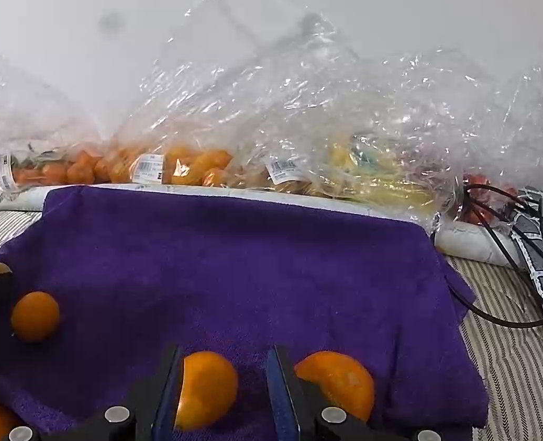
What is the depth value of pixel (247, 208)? 25.9cm
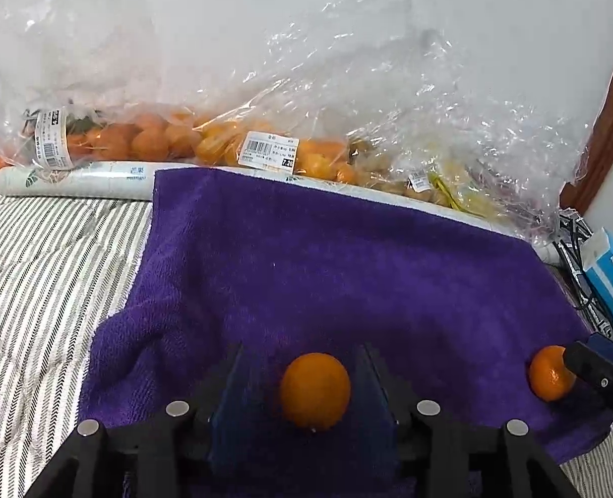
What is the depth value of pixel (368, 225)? 24.0cm
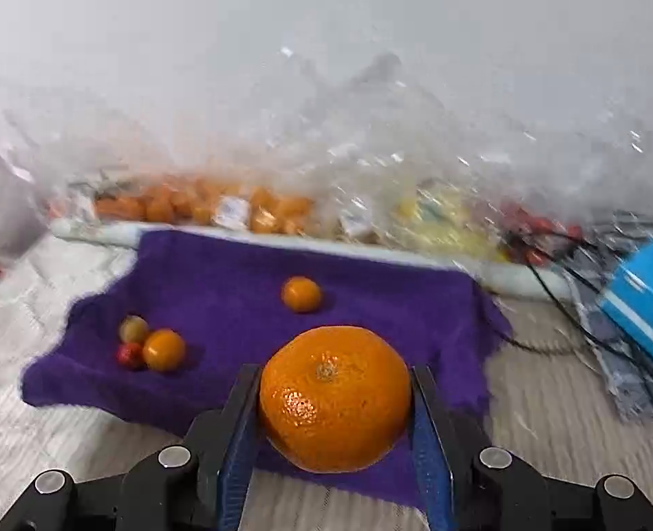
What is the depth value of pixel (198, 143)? 57.3cm
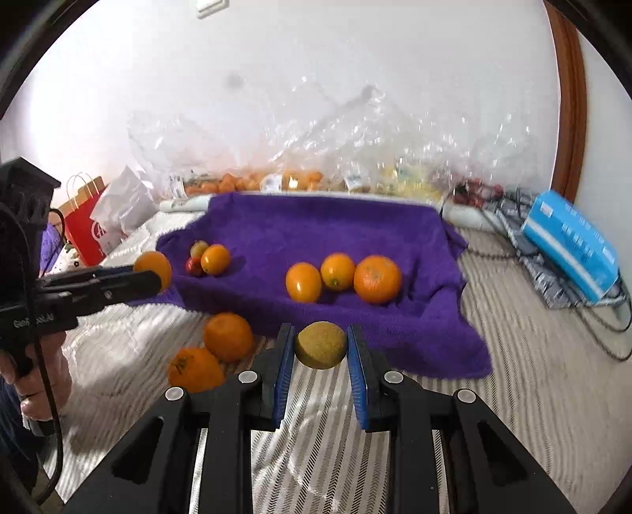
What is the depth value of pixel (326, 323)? 11.5cm
